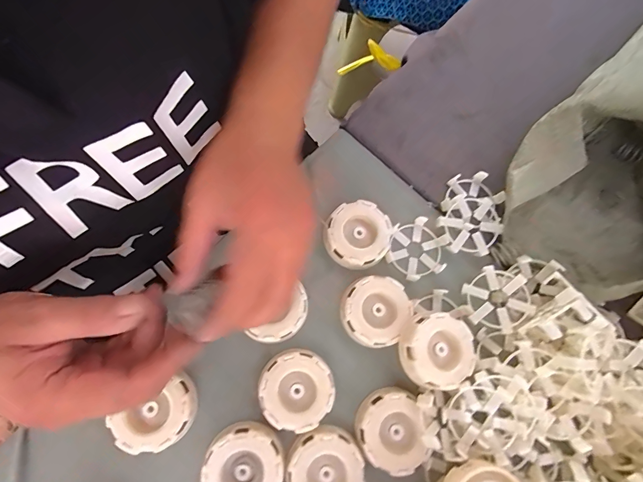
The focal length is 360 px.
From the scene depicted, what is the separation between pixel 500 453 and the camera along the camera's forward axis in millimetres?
275

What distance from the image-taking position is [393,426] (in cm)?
29.5

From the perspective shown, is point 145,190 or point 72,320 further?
point 145,190

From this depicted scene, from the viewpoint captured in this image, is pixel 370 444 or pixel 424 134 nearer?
pixel 370 444

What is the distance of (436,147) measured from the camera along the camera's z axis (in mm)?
377

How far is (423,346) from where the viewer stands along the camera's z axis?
11.32 inches

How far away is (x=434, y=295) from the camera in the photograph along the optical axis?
33.5 cm

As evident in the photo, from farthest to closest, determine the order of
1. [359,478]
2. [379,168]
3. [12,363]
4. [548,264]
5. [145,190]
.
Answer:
[379,168] > [548,264] > [359,478] > [145,190] > [12,363]

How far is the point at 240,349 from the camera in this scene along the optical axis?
31.1cm

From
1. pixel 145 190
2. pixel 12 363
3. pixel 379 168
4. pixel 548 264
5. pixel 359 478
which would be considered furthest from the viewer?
pixel 379 168

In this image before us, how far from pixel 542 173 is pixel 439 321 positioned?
0.167 m

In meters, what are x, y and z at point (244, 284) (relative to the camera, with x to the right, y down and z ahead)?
(-0.046, 0.026, 0.214)

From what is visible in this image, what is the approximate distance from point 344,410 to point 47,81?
30.4 cm

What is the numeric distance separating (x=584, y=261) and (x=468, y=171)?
13.9 cm

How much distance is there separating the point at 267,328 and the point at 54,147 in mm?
191

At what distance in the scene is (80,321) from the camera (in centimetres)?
19.7

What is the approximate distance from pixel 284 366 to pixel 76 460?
178 millimetres

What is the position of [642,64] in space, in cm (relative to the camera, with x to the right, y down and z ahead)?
(26.9, -14.8, 29.9)

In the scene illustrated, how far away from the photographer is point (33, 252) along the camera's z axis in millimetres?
224

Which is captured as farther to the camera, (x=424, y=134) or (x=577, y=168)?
(x=424, y=134)

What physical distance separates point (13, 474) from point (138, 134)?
0.276 m

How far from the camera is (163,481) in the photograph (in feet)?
0.934

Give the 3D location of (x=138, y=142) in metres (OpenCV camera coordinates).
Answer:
(-0.112, -0.060, 0.219)
